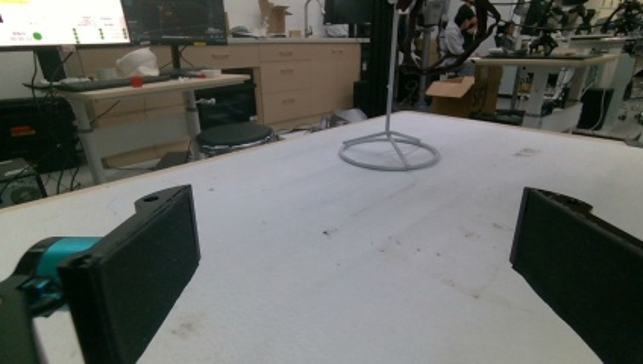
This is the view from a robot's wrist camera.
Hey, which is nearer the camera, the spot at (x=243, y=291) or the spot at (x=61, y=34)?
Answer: the spot at (x=243, y=291)
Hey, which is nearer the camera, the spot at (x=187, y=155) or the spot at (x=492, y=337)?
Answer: the spot at (x=492, y=337)
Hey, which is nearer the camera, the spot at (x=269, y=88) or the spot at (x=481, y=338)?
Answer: the spot at (x=481, y=338)
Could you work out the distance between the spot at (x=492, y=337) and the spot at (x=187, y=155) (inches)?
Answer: 95.4 in
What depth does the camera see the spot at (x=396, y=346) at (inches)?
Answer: 6.7 in
